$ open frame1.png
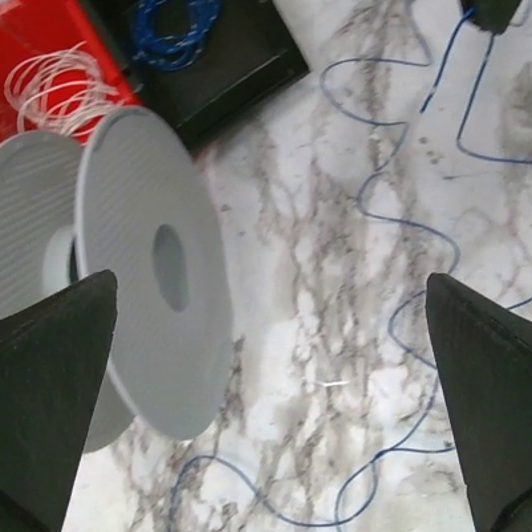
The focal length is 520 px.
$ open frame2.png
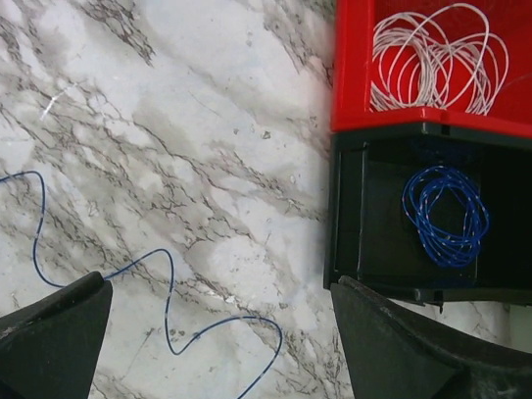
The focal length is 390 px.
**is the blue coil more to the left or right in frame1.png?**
Left.

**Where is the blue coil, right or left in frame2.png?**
Right.

